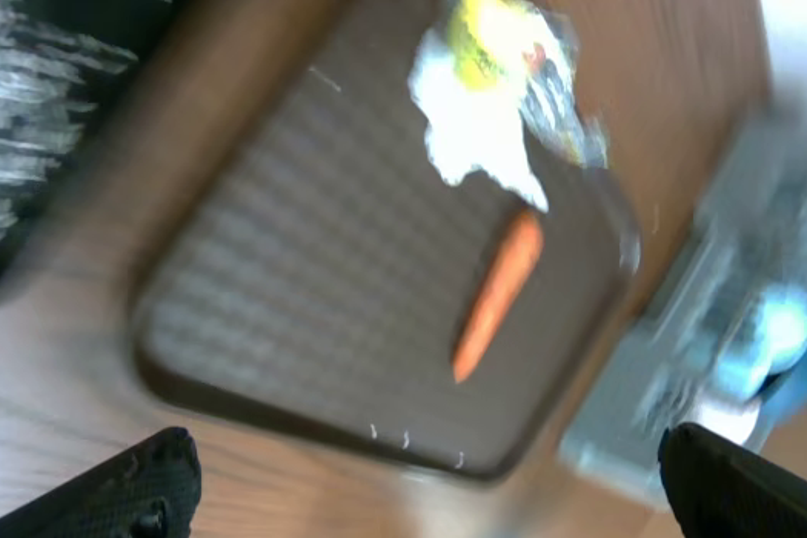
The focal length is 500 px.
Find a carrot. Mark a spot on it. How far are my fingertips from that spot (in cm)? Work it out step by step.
Where the fingertips would meet: at (421, 451), depth ≈ 9.5 cm
Carrot: at (520, 249), depth ≈ 36.9 cm
Ahead = object depth − fingertip depth = 36.9 − 9.5 = 27.4 cm
Right of the fingertips ≈ 7.0 cm
Down from the fingertips ≈ -5.2 cm
Straight-line distance = √(ahead² + right² + down²) = √(27.4² + 7.0² + (-5.2)²) = 28.8 cm
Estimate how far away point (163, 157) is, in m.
0.224
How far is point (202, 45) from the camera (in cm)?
21.9
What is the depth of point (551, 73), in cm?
33.5
